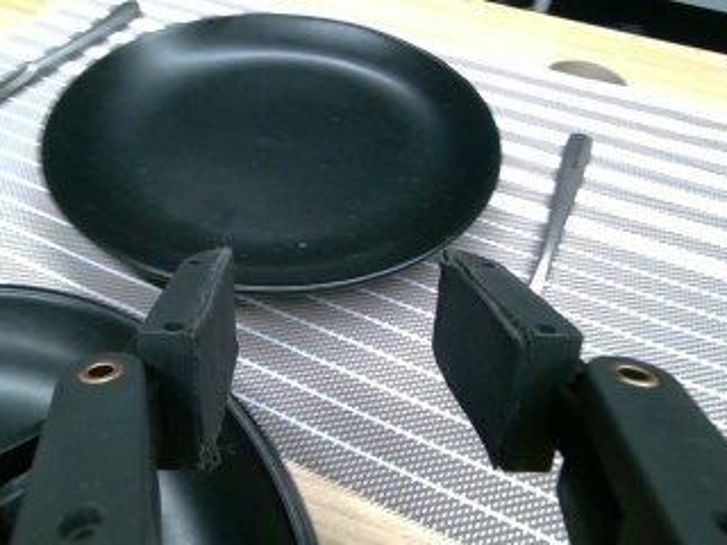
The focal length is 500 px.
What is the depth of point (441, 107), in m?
0.258
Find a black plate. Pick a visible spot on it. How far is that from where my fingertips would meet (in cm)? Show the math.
Where the fingertips would meet: pixel (335, 301), depth ≈ 11.2 cm
Black plate: pixel (278, 137), depth ≈ 25.4 cm
Forward = object depth - fingertip depth = 25.4 - 11.2 = 14.2 cm
Right of the fingertips ≈ -1.8 cm
Down from the fingertips ≈ -7.6 cm
Distance = sqrt(forward^2 + right^2 + down^2) = sqrt(14.2^2 + (-1.8)^2 + (-7.6)^2) = 16.2 cm
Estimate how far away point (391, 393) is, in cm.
17.6
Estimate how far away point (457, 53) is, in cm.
33.2
